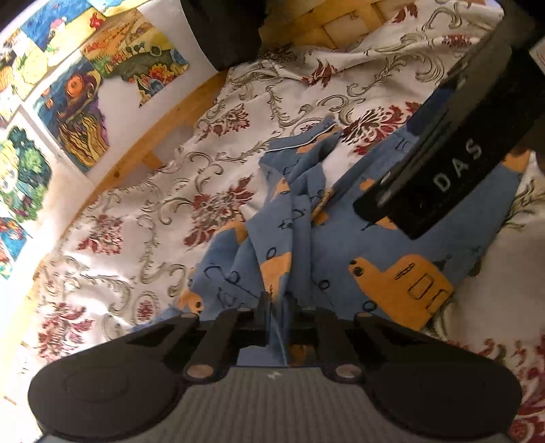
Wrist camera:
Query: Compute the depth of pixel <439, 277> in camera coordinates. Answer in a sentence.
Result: I'd say 0.126 metres.
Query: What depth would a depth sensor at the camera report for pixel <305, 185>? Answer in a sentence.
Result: I'd say 0.253 metres.
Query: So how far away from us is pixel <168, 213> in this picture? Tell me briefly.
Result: 0.461 metres.
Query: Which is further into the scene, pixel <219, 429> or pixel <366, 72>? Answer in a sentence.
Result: Pixel <366, 72> is the farther one.
